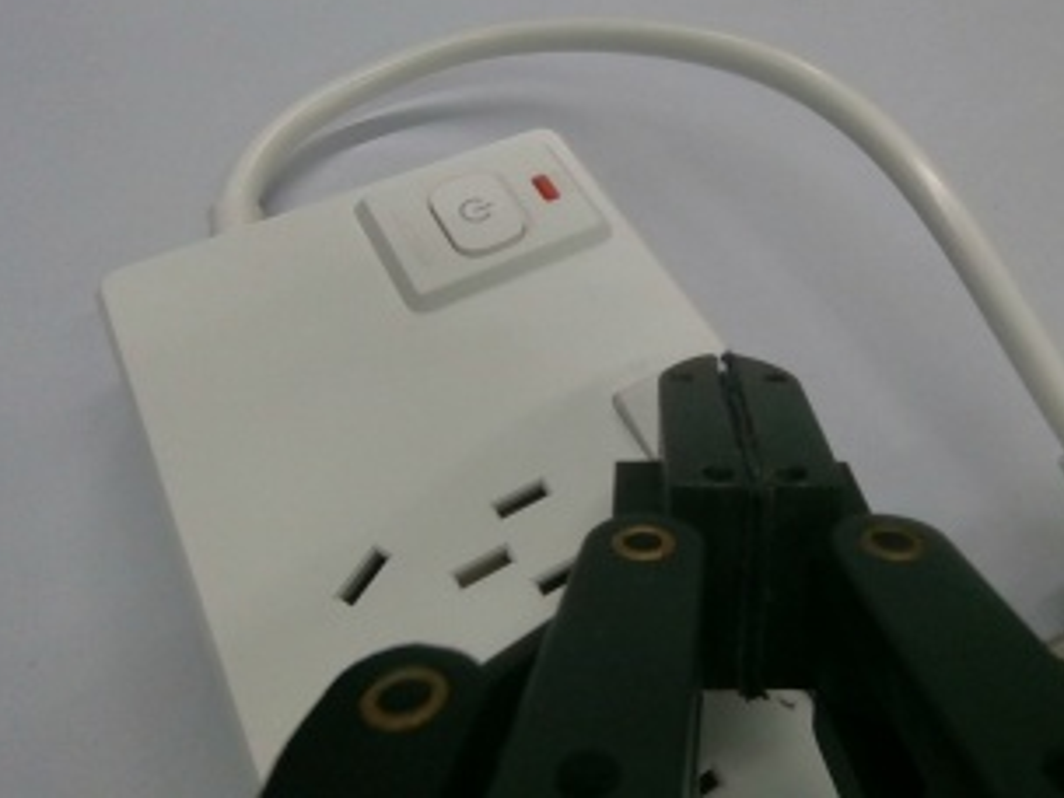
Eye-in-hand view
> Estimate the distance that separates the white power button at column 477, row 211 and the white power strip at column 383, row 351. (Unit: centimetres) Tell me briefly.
Roughly 3.1 cm in a straight line.
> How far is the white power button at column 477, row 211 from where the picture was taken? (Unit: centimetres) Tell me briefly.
About 13.4 cm from the camera.
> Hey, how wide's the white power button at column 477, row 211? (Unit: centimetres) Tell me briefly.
The white power button at column 477, row 211: about 1.3 cm.
